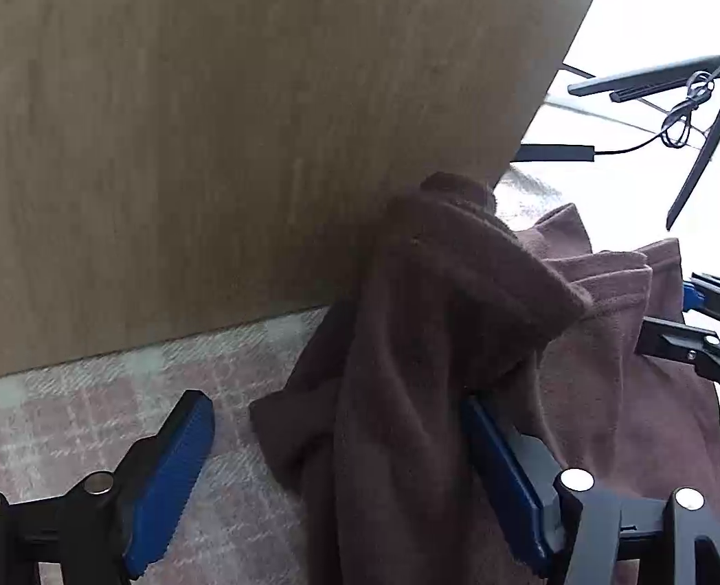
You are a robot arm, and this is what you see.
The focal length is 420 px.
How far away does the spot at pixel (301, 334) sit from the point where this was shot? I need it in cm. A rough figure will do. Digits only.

14

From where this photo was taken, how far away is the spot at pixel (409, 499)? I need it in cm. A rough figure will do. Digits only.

10

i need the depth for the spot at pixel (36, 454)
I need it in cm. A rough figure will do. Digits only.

9

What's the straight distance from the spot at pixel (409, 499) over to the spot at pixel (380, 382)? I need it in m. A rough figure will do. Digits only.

0.03

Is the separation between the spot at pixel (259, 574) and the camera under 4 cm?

No

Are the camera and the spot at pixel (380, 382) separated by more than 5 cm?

Yes

